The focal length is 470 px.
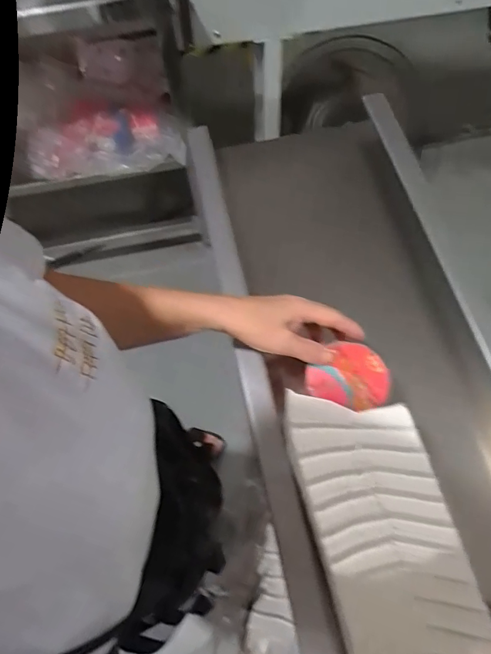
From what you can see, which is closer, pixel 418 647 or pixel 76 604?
pixel 76 604

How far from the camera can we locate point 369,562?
387mm

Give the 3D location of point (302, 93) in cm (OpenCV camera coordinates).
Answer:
(19.0, -78.6, 158.4)

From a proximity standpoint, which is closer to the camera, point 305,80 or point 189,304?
point 189,304

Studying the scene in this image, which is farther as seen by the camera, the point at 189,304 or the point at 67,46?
the point at 67,46

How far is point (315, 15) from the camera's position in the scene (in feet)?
3.789

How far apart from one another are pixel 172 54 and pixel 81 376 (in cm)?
106.7

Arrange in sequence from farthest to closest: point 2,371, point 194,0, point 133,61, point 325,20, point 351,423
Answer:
point 133,61, point 325,20, point 194,0, point 351,423, point 2,371

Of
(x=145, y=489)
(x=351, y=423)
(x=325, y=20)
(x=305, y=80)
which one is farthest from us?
(x=305, y=80)

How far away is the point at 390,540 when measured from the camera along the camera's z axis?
0.394 m

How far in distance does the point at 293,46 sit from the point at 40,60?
79.5 centimetres

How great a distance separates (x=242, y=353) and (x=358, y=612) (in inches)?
10.90

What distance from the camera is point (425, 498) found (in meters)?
0.408

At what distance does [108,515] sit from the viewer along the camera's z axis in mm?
290

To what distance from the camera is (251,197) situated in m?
0.754

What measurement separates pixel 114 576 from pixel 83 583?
3.0 cm

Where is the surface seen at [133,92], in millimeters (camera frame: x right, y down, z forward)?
(-331, -691, 1390)

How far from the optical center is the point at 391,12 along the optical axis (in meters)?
1.153

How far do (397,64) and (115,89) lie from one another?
848 mm

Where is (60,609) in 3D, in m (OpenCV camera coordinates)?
(-0.095, 0.144, 0.241)

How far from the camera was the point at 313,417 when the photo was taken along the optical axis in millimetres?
443

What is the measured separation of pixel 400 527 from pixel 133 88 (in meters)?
1.396

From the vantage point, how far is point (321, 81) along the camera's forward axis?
1.553 metres
